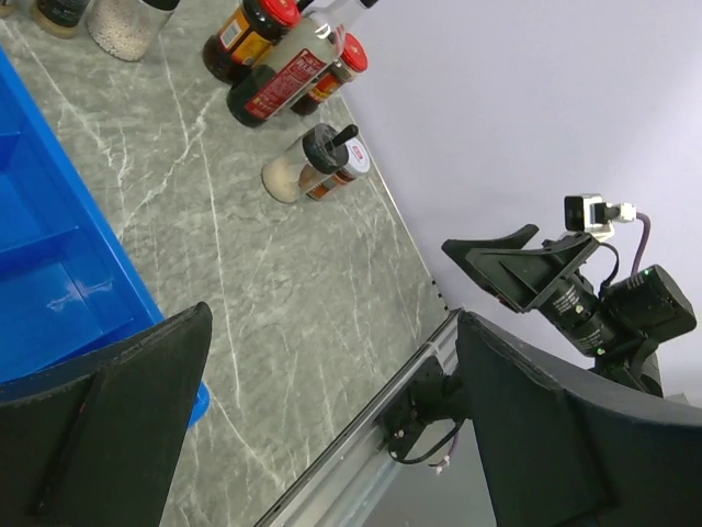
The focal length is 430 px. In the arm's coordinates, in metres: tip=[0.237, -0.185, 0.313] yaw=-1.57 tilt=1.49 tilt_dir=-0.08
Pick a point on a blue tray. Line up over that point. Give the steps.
Blue tray: at (74, 295)
Spot straight below the gripper: (59, 433)
Gap right in the picture ≈ -0.029 m (measured parallel to the ground, though from here the point appears right of the landing spot)
Gap up in the picture ≈ 0.106 m
Picture right, in the arm's axes = (cos(yaw), sin(yaw)) = (cos(-1.57), sin(-1.57)) = (0.001, -1.000)
Picture up, in the arm's axes = (-sin(yaw), cos(yaw)) = (1.000, 0.001)
Move = gap right × picture right + gap up × picture up = -0.029 × (0.001, -1.000) + 0.106 × (1.000, 0.001) = (0.106, 0.029) m
Goal = tip + move = (0.237, -0.185) + (0.106, 0.029) = (0.343, -0.156) m
Length of the move = √(0.106² + 0.029²) = 0.110 m
Lined up already (within 0.02 m)? 0.110 ≥ 0.02, so no
